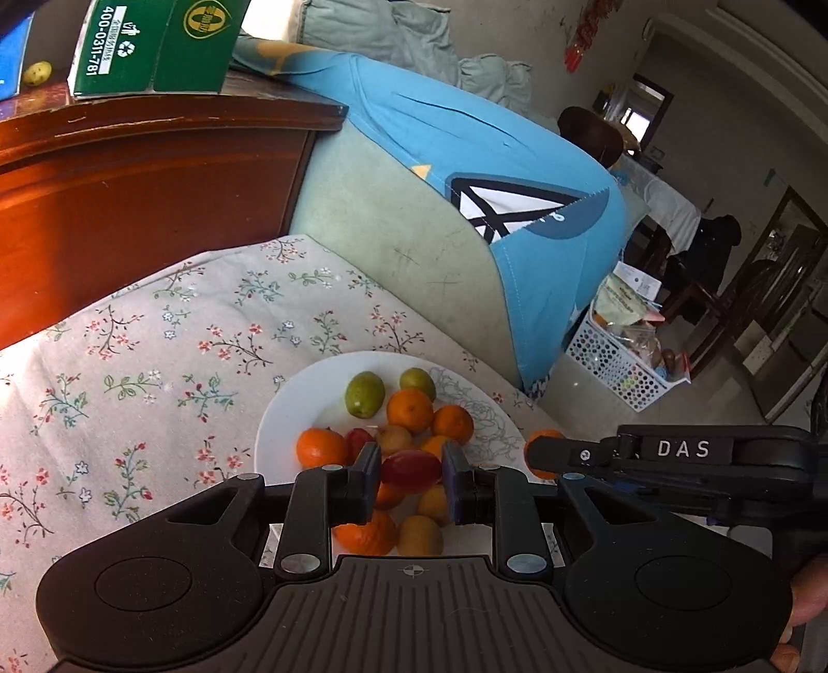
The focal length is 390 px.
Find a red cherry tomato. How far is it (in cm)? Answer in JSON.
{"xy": [412, 470], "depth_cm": 14.2}
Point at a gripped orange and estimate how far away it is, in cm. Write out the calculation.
Pixel: (409, 407)
Opposite edges: (388, 399), (432, 419)
Apparent size = √((432 - 388)² + (419 - 399)²) = 48 px
Physical size ≈ 3.3 cm
Depth = focal length · physical size / apparent size = 390 · 3.3 / 48 = 26.8 cm
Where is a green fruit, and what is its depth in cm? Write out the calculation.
Pixel: (366, 389)
Opposite edges: (356, 417), (373, 373)
Apparent size = √((373 - 356)² + (417 - 373)²) = 47 px
Physical size ≈ 3.3 cm
Depth = focal length · physical size / apparent size = 390 · 3.3 / 47 = 27.4 cm
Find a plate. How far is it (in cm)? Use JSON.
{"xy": [311, 398], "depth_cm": 25.7}
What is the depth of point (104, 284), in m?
0.25
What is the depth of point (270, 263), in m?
0.36
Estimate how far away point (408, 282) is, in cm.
38.1
